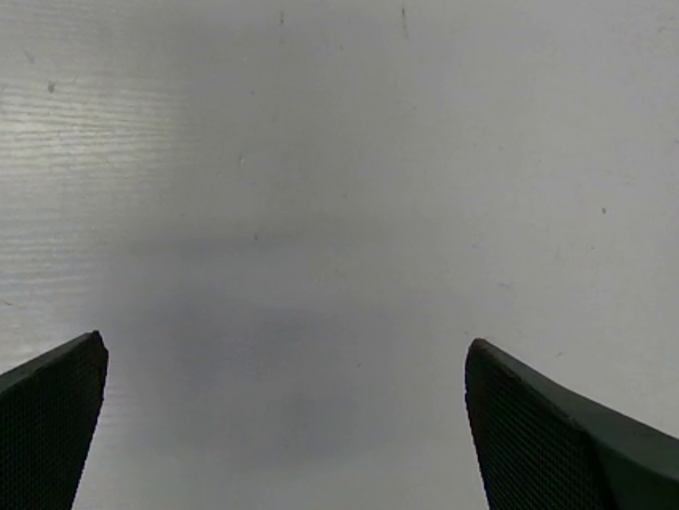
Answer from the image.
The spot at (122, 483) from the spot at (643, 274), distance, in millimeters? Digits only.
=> 319
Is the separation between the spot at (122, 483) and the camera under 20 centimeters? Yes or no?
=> No
